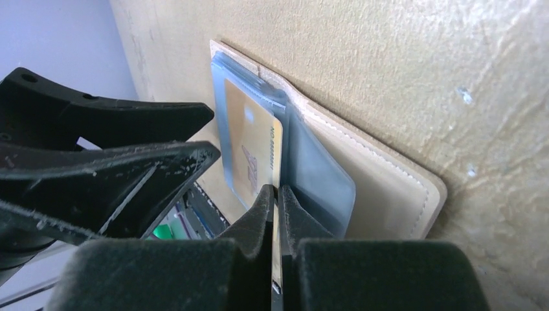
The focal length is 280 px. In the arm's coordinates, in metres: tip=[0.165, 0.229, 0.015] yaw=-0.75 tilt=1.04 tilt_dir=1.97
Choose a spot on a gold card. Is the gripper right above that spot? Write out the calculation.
Gold card: at (254, 126)
Spot straight below the gripper: (292, 183)
Error right in the image ≈ -0.014 m
Error up in the image ≈ 0.032 m
Image right, in the arm's axes = (cos(yaw), sin(yaw)) = (cos(-0.75), sin(-0.75)) = (0.732, -0.682)
Image up, in the arm's axes = (-sin(yaw), cos(yaw)) = (0.682, 0.732)
Move = error right × image right + error up × image up = -0.014 × (0.732, -0.682) + 0.032 × (0.682, 0.732) = (0.012, 0.033) m
Goal = tip + move = (0.165, 0.229) + (0.012, 0.033) = (0.177, 0.262) m
Length of the move = √(0.012² + 0.033²) = 0.035 m
Lined up (within 0.02 m)? 0.035 ≥ 0.02, so no
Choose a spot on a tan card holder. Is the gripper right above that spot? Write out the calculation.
Tan card holder: at (401, 192)
Spot straight below the gripper: (292, 183)
Error right in the image ≈ 0.064 m
Error up in the image ≈ 0.036 m, after correcting for the viewing angle (in raw pixels, the point is below the landing spot)
Image right, in the arm's axes = (cos(yaw), sin(yaw)) = (cos(-0.75), sin(-0.75)) = (0.732, -0.682)
Image up, in the arm's axes = (-sin(yaw), cos(yaw)) = (0.682, 0.732)
Move = error right × image right + error up × image up = 0.064 × (0.732, -0.682) + 0.036 × (0.682, 0.732) = (0.071, -0.017) m
Goal = tip + move = (0.165, 0.229) + (0.071, -0.017) = (0.236, 0.212) m
Length of the move = √(0.071² + (-0.017)²) = 0.073 m
Lined up (within 0.02 m)? 0.073 ≥ 0.02, so no
